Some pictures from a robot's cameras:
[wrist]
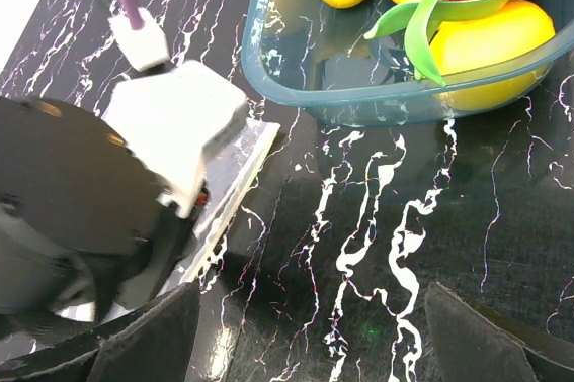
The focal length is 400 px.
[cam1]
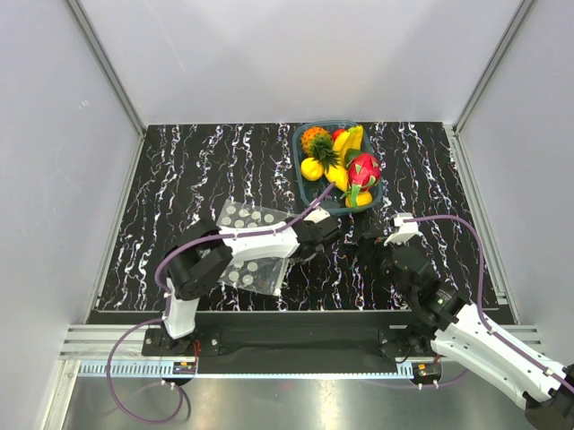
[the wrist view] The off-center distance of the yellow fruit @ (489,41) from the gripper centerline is 0.11 m to the right.
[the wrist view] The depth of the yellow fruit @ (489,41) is 0.24 m.
